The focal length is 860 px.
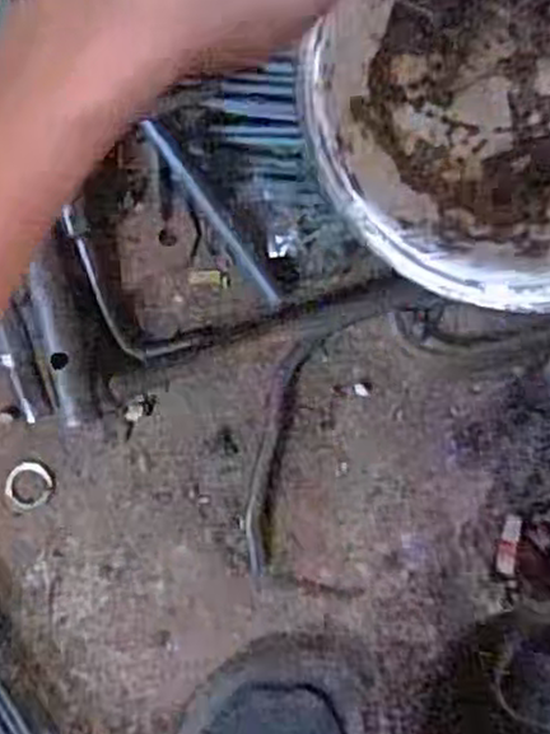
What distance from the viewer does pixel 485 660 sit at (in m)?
0.510

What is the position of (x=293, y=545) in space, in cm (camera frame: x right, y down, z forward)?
(1.0, 10.5, 52.7)

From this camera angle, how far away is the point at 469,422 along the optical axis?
52.7 centimetres

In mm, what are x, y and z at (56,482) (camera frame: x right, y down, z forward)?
(-136, 72, 532)

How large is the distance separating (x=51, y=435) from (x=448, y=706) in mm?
277

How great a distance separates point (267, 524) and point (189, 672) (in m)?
0.102

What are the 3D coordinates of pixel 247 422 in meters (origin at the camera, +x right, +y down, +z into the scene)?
(-0.017, 0.033, 0.525)

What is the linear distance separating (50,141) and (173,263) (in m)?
0.303

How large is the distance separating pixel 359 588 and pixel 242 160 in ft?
0.862

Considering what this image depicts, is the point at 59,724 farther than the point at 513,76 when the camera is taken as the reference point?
Yes

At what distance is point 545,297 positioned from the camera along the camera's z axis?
1.389 ft

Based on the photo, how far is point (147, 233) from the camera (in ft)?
1.708

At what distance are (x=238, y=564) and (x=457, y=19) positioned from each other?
340 mm

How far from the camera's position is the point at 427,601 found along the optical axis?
1.721 ft

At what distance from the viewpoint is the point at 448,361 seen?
0.524 meters

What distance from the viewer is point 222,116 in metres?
0.510

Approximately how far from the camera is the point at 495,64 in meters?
0.486

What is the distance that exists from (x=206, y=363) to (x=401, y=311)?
12.0 cm

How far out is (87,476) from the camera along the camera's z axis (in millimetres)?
532
